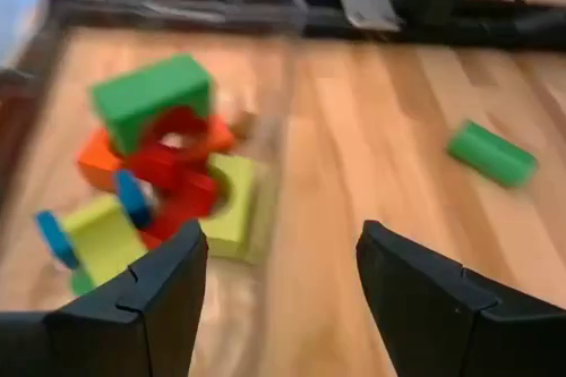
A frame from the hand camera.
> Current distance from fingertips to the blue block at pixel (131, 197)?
Distance is 11.7 centimeters.
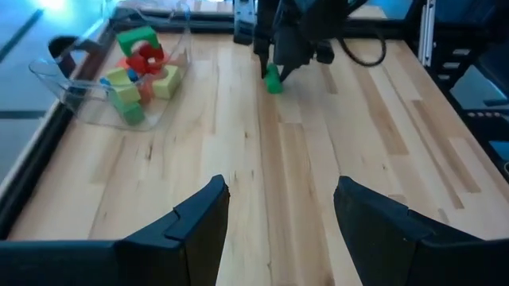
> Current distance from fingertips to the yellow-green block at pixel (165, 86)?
Distance is 40.8 centimeters.
